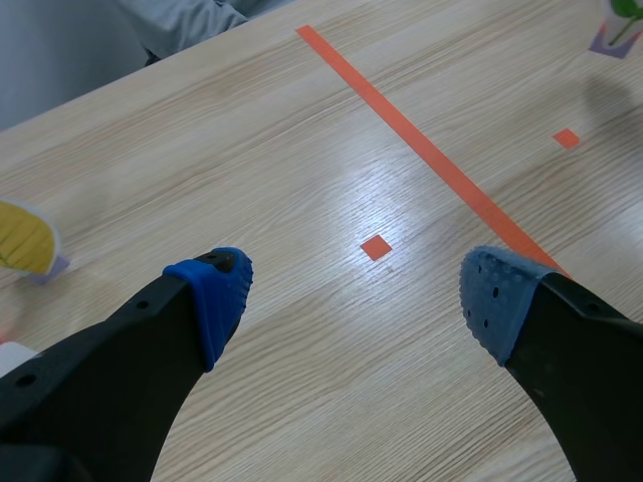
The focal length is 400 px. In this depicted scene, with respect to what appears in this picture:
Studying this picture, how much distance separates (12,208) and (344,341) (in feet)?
0.902

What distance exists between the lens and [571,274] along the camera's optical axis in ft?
1.012

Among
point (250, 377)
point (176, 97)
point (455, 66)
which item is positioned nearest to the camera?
point (250, 377)

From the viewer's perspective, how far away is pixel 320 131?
41.6 centimetres

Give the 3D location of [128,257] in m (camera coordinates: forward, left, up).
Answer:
(0.367, 0.184, -0.007)

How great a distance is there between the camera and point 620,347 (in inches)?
2.95

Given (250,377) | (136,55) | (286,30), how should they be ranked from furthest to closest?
(136,55)
(286,30)
(250,377)

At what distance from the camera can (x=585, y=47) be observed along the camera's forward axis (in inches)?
17.03

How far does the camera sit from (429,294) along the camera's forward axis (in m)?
0.314

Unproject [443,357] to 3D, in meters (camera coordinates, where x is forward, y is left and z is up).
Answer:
(0.289, -0.087, -0.080)

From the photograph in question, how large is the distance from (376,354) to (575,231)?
0.197 meters

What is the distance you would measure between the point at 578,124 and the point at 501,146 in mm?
80

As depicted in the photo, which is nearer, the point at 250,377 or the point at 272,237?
the point at 250,377

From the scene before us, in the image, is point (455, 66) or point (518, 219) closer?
point (518, 219)

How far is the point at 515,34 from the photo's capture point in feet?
1.497

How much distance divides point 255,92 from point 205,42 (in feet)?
0.443

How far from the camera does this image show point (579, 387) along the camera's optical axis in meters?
0.086

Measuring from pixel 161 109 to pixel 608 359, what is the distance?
497 millimetres

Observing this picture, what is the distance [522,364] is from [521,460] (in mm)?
196

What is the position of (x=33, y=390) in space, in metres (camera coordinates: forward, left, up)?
(0.060, 0.045, -0.022)

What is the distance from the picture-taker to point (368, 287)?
32.4 cm

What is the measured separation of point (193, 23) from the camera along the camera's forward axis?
67.6 cm

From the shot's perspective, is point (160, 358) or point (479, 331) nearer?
point (160, 358)
